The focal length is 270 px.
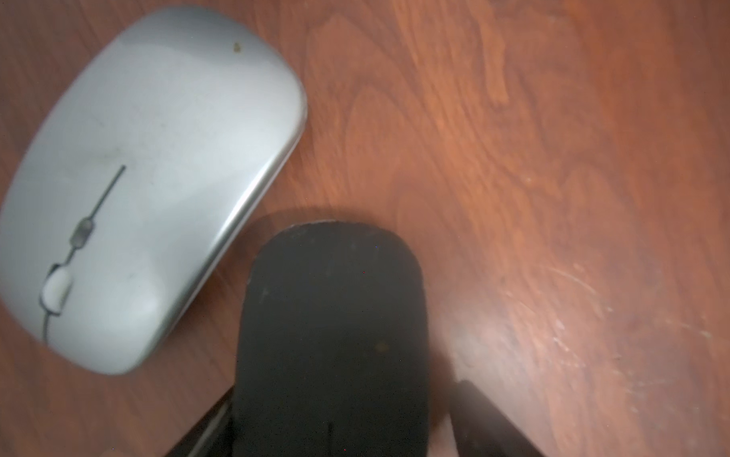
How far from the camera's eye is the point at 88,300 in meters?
0.068

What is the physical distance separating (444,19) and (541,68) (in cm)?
4.1

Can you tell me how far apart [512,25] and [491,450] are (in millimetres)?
133

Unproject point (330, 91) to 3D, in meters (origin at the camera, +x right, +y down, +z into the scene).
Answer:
(-0.013, -0.049, 0.104)

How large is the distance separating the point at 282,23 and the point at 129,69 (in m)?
0.056

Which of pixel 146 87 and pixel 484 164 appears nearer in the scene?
pixel 146 87

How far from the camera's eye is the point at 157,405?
0.089 m

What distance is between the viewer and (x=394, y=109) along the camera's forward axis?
0.343 feet

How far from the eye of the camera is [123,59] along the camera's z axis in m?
0.077

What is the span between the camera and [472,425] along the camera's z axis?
78 mm

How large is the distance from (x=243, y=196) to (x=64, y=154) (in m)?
0.050

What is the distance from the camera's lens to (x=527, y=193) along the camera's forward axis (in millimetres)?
105

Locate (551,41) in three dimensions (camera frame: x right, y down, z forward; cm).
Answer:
(7.1, -6.7, 10.8)

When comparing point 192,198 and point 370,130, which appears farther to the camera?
point 370,130

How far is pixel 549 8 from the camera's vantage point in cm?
10.8

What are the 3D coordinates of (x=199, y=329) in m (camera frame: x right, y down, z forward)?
(-0.062, 0.036, 0.098)

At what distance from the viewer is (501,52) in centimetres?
10.7

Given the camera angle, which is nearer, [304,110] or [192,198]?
[192,198]

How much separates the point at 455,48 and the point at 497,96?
0.076ft

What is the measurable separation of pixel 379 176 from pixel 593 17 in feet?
0.327

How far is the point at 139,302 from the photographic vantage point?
70 mm
